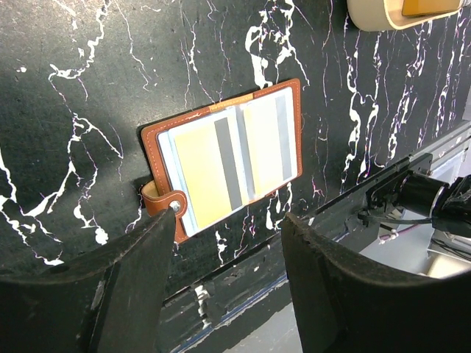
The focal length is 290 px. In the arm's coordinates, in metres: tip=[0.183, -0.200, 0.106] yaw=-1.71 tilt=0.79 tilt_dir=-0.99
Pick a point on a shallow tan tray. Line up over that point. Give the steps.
Shallow tan tray: at (372, 15)
Going straight down, the gripper lands at: (158, 169)
Error right in the image ~ 0.221 m
Error up in the image ~ 0.117 m
Image right, in the arm's axes = (cos(yaw), sin(yaw)) = (cos(-1.71), sin(-1.71)) = (-0.139, -0.990)
Image up, in the arm's axes = (-sin(yaw), cos(yaw)) = (0.990, -0.139)
Move = error right * image right + error up * image up = 0.221 * (-0.139, -0.990) + 0.117 * (0.990, -0.139) = (0.085, -0.235) m
New position = tip + move = (0.183, -0.200) + (0.085, -0.235) = (0.268, -0.435) m
Length of the move = sqrt(0.085**2 + (-0.235)**2) = 0.250 m
Lined up before the move (within 0.02 m)? 0.250 >= 0.02, so no
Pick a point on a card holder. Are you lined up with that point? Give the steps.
Card holder: at (221, 156)
Going straight down, the gripper lands at: (158, 169)
Error right in the image ~ 0.053 m
Error up in the image ~ 0.001 m
Image right, in the arm's axes = (cos(yaw), sin(yaw)) = (cos(-1.71), sin(-1.71)) = (-0.139, -0.990)
Image up, in the arm's axes = (-sin(yaw), cos(yaw)) = (0.990, -0.139)
Move = error right * image right + error up * image up = 0.053 * (-0.139, -0.990) + 0.001 * (0.990, -0.139) = (-0.006, -0.053) m
New position = tip + move = (0.183, -0.200) + (-0.006, -0.053) = (0.177, -0.253) m
Length of the move = sqrt((-0.006)**2 + (-0.053)**2) = 0.053 m
Lined up (within 0.02 m)? 0.053 >= 0.02, so no
